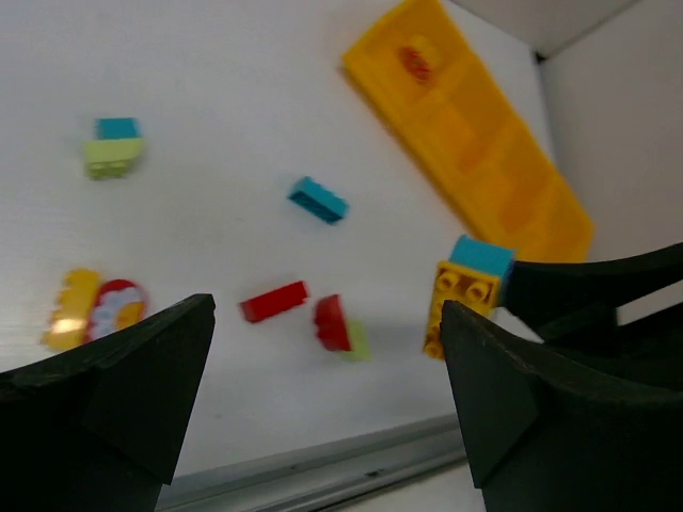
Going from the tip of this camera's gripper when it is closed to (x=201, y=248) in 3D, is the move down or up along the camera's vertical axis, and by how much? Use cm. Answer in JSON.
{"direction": "up", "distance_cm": 2.8}

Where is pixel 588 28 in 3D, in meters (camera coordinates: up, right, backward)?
(0.473, 0.504, -0.846)

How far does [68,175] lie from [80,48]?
0.126 metres

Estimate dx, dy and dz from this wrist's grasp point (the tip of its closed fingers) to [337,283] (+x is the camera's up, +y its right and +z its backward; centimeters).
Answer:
(-1.1, 0.2, -34.2)

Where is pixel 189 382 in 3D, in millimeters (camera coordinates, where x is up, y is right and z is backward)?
(-38, -47, -128)

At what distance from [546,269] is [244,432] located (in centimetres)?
30.7

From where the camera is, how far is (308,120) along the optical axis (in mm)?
515

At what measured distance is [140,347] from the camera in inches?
3.83

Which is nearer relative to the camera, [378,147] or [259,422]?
[259,422]

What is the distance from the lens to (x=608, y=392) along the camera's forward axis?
6.5 centimetres

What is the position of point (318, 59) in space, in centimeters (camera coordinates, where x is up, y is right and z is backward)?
(26.2, -3.0, -54.4)

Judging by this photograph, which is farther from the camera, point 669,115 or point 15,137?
point 669,115

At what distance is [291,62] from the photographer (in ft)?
1.701

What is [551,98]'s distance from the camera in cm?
90.4

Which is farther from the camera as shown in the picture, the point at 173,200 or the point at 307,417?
the point at 307,417

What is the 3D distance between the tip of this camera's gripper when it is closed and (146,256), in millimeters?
289

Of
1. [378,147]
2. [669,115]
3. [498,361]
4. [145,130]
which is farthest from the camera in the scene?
[669,115]

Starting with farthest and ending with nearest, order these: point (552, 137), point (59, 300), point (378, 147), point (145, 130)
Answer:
1. point (552, 137)
2. point (378, 147)
3. point (145, 130)
4. point (59, 300)

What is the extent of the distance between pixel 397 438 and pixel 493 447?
1.444 feet

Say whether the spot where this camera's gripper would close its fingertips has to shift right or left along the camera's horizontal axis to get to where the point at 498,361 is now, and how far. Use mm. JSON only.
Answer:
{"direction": "right", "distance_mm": 41}

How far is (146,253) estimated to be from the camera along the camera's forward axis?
1.252 ft

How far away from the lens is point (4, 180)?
1.091 ft

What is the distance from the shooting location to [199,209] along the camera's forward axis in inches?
16.41

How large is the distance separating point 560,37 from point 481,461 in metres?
1.026

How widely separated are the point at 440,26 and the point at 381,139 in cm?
19.8

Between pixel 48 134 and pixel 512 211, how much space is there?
633 mm

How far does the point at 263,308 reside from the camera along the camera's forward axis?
0.401 m
